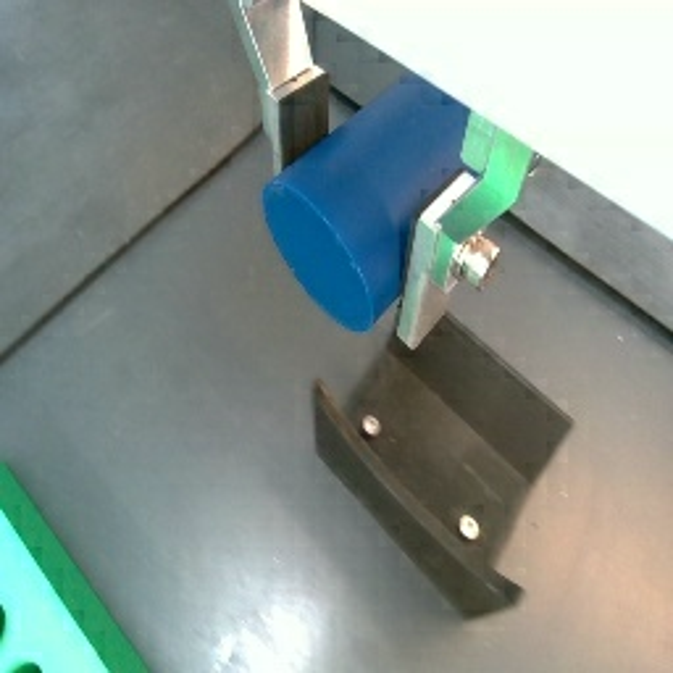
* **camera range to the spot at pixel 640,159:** 6.1 cm.
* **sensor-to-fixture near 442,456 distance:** 26.9 cm.
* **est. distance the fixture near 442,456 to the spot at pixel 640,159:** 22.4 cm.
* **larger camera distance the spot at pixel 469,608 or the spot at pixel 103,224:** The spot at pixel 103,224.
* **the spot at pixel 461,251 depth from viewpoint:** 10.7 cm.
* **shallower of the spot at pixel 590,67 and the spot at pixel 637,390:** The spot at pixel 590,67.
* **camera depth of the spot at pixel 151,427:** 28.4 cm.
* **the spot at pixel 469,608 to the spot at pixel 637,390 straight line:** 18.3 cm.
